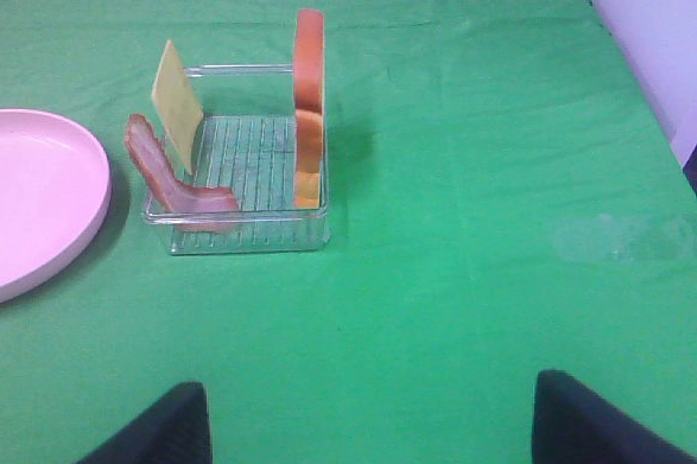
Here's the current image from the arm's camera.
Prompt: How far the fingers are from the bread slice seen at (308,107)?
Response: 327 millimeters.

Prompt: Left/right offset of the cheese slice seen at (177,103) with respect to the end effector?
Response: 149 millimeters to the left.

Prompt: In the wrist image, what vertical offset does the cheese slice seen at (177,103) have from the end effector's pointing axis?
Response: 18 millimeters up.

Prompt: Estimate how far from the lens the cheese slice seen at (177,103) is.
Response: 506 millimeters.

